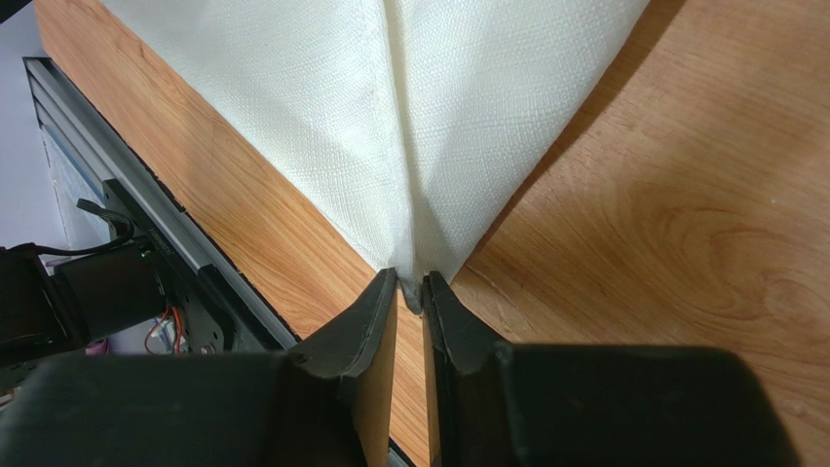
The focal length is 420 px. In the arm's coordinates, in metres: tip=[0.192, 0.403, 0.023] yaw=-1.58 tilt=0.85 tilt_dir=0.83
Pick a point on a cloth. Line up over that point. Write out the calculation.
Cloth: at (401, 99)
Spot straight below the gripper: (428, 269)
Offset right in the picture ≈ -0.001 m
Offset up in the picture ≈ 0.061 m
Picture right, in the arm's axes = (cos(yaw), sin(yaw)) = (cos(-1.58), sin(-1.58)) = (-0.009, -1.000)
Picture up, in the arm's axes = (-sin(yaw), cos(yaw)) = (1.000, -0.009)
Move = offset right · picture right + offset up · picture up = -0.001 · (-0.009, -1.000) + 0.061 · (1.000, -0.009) = (0.061, 0.000) m
Target = tip + move = (0.192, 0.403) + (0.061, 0.000) = (0.253, 0.403) m
Distance to move = √(0.061² + 0.000²) = 0.061 m
Already lined up (within 0.02 m)? 0.061 ≥ 0.02, so no
